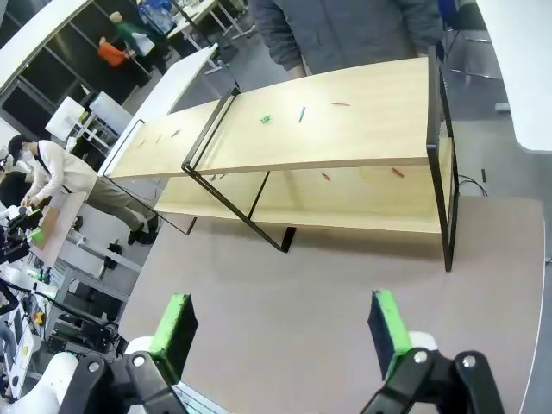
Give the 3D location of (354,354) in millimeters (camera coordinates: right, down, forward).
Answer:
(153, 279, 555)

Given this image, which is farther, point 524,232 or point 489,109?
point 489,109

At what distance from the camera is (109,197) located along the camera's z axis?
2.340 meters

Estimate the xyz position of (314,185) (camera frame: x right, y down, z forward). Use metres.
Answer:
(0.075, -0.053, 0.618)

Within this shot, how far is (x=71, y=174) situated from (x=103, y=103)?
304.2 centimetres

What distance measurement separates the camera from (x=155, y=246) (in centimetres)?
109.4

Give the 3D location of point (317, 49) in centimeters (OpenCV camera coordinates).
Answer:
(11.5, -45.9, 79.3)

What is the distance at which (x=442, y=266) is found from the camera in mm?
548

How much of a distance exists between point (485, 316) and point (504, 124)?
1435 millimetres

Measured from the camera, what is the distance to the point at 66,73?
4857 mm

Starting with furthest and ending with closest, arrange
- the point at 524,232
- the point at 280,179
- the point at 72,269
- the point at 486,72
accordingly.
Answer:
the point at 72,269 → the point at 486,72 → the point at 280,179 → the point at 524,232

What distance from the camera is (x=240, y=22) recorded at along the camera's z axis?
4646 millimetres

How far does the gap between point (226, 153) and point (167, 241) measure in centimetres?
66.7

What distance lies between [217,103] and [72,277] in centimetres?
191.4

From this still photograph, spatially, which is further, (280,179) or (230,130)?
(280,179)

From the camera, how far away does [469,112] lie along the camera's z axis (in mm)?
1534

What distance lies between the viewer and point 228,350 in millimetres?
709

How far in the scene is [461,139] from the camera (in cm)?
149.5

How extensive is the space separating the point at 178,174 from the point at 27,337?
7.329ft

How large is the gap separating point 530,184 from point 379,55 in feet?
3.446

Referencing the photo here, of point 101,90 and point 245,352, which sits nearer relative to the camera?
point 245,352

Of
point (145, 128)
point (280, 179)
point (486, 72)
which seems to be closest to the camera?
point (280, 179)

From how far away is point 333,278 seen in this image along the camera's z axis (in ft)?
2.194
